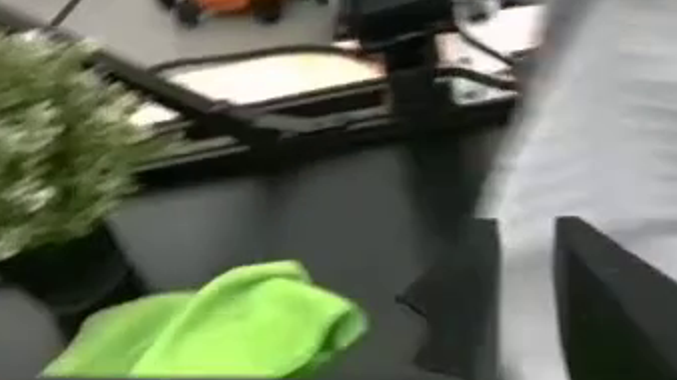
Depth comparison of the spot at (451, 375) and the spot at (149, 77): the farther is the spot at (149, 77).
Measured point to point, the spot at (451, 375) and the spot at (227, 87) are 650 millimetres apart.
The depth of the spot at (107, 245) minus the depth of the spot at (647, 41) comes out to 353 millimetres.
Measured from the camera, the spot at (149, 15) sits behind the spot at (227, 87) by 2264 millimetres.
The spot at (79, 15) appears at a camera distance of 3127 millimetres.
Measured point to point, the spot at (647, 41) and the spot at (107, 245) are 440 millimetres apart.
